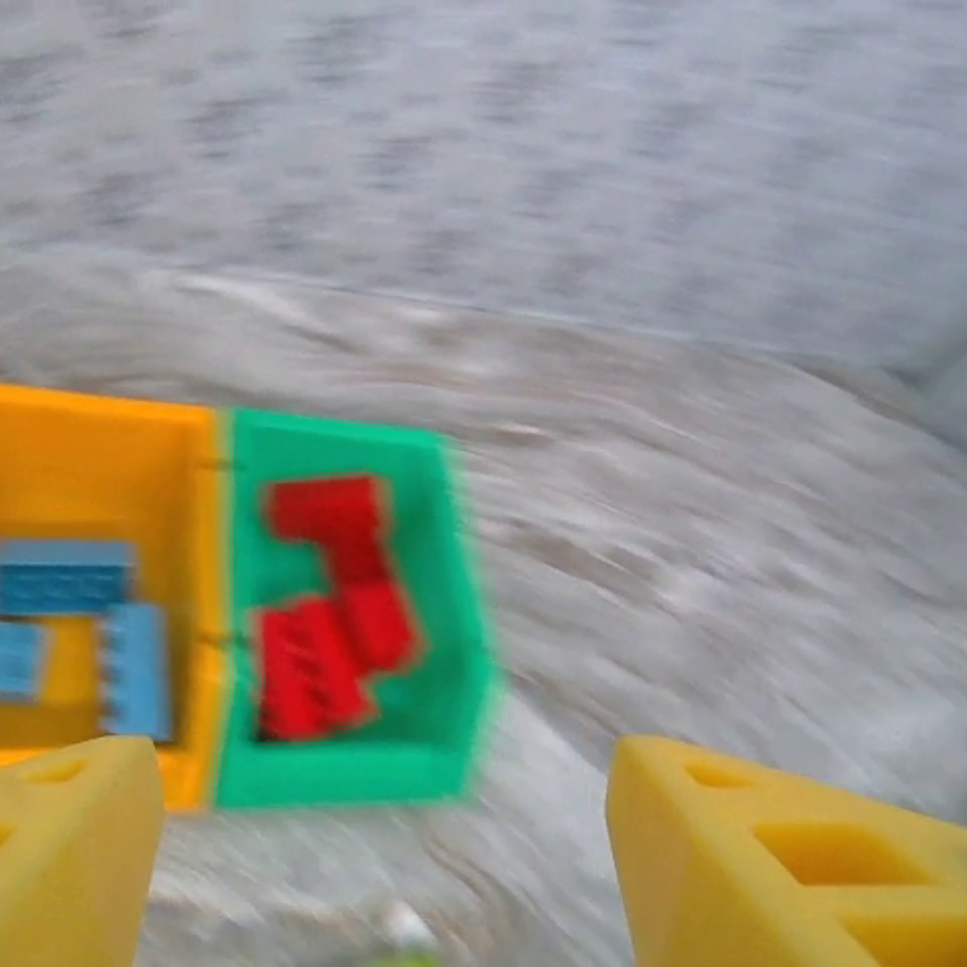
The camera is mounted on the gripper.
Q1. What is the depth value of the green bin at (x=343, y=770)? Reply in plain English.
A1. Relative to the camera, the green bin at (x=343, y=770) sits at a depth of 34.9 centimeters.

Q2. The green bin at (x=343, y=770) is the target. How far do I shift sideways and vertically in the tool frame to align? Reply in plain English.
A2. Aligning the claw with the green bin at (x=343, y=770) in the gripper's own frame takes 1.6 centimeters left and 19.3 centimeters down.

